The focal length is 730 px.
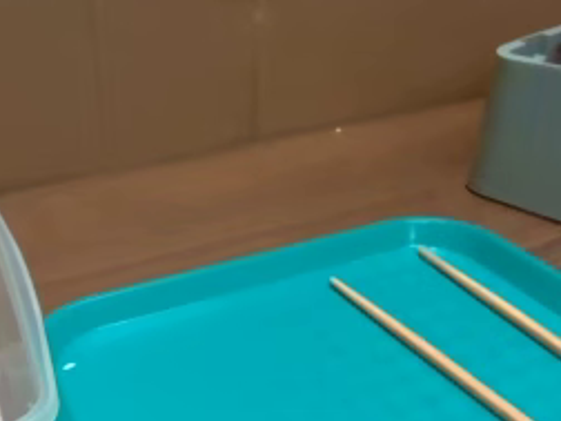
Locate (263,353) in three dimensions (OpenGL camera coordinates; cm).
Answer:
(-1.0, -7.8, -39.8)

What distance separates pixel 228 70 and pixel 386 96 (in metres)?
0.172

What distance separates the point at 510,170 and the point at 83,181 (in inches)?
13.10

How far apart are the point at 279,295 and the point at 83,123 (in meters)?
0.253

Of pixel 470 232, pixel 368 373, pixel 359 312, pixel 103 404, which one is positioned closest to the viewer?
pixel 103 404

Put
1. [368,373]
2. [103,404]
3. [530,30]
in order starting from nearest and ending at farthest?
[103,404]
[368,373]
[530,30]

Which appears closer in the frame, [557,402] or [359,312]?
[557,402]

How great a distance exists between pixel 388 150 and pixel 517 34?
216 mm

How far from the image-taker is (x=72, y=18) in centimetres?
56.0

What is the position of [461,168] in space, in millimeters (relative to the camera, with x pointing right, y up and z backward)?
(143, 33, -635)

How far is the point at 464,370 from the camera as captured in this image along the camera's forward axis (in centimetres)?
39.0

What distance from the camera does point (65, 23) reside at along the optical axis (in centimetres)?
55.7

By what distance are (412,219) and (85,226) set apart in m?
0.234

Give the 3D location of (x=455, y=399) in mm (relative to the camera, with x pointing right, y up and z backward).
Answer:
(84, -93, -371)

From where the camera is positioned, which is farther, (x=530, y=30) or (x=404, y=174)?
(x=530, y=30)

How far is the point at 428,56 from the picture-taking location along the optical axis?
74.1 cm

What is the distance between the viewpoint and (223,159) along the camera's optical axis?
651mm

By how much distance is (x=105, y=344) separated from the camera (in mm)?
398

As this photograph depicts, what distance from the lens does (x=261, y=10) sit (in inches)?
25.05

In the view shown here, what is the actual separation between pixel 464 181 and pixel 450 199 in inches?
1.43

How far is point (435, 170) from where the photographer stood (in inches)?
24.78

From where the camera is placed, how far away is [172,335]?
40.9 cm

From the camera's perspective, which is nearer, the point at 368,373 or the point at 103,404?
the point at 103,404
